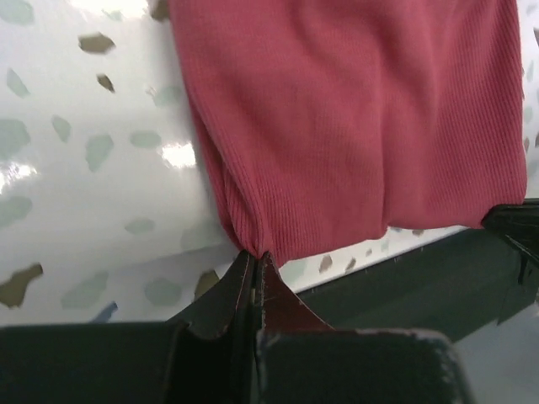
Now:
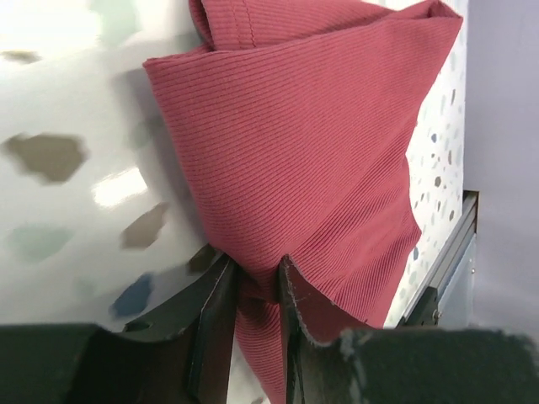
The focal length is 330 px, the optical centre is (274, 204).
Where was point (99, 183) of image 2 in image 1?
out of view
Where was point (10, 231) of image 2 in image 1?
out of view
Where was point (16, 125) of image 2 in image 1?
out of view
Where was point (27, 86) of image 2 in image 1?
out of view
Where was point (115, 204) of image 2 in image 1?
out of view
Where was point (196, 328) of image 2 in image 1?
on the gripper
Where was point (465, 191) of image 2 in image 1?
out of view
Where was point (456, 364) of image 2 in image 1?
on the gripper
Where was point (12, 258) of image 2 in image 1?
out of view
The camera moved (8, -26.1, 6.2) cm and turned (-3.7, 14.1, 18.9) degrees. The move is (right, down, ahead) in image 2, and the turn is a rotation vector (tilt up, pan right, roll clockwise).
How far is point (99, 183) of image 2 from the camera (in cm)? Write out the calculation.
Same point in image 1: out of view, so can't triangulate
Depth by eye ≈ 10.5 cm
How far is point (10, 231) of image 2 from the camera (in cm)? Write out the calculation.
Same point in image 1: out of view, so can't triangulate
Depth by eye ≈ 9.0 cm
